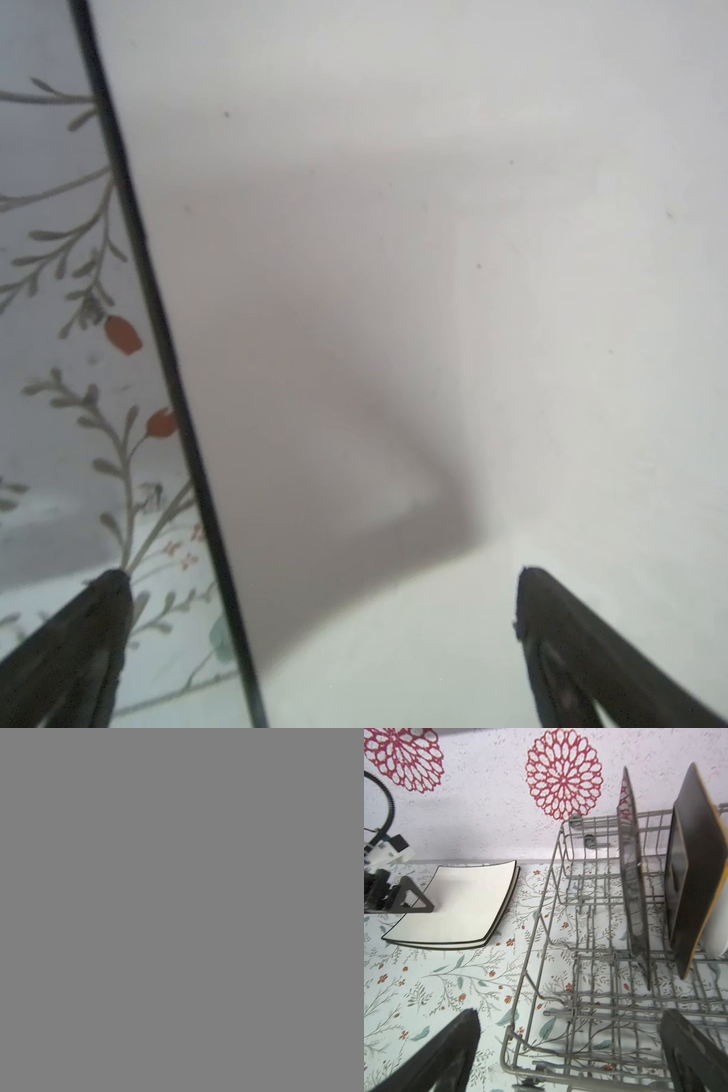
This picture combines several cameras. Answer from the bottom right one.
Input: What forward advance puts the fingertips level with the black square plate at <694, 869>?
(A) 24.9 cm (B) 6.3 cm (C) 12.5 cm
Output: (C) 12.5 cm
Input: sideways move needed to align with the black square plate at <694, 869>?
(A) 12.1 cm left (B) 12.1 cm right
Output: (B) 12.1 cm right
